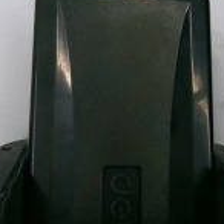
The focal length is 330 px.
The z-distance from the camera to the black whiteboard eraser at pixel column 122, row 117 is 8 centimetres.
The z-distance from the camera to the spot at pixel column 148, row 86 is 8 centimetres.
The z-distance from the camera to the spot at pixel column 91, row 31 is 8 centimetres.
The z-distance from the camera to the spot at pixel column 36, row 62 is 8 centimetres.
